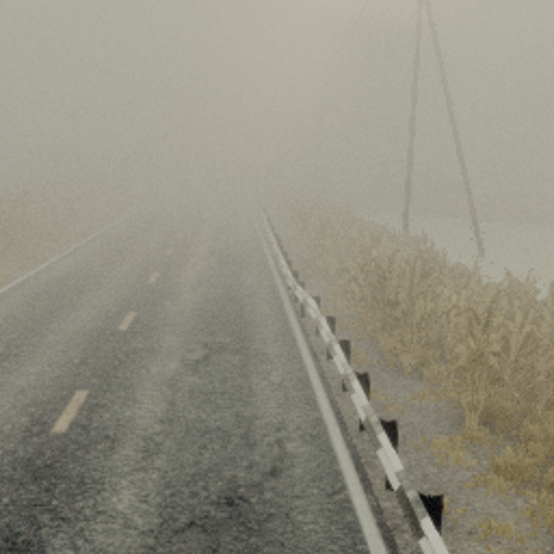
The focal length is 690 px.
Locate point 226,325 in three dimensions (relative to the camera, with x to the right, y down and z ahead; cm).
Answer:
(-105, 117, 1605)

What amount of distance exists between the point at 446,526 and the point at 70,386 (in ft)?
22.1

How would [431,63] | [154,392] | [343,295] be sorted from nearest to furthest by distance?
[154,392], [343,295], [431,63]

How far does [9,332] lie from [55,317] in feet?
4.71

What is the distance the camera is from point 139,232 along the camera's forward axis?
3452 centimetres

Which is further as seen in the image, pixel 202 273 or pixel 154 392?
pixel 202 273

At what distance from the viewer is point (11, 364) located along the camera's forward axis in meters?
12.9

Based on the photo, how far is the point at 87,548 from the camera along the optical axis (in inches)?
259

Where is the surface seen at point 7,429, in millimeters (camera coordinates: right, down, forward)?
(-3468, 2086, 9732)

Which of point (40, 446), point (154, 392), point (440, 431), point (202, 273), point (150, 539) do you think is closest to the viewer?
point (150, 539)

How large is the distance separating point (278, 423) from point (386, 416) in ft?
6.20

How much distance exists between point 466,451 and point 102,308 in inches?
420

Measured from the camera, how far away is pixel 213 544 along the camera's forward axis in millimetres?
6598

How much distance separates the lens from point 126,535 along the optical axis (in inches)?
267

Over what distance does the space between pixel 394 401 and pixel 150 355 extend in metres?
4.65

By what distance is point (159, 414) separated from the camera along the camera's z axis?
10.2m

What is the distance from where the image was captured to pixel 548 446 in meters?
8.22

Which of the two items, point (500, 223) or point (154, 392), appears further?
point (500, 223)

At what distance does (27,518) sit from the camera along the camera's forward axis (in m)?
7.21

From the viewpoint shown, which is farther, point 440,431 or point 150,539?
point 440,431
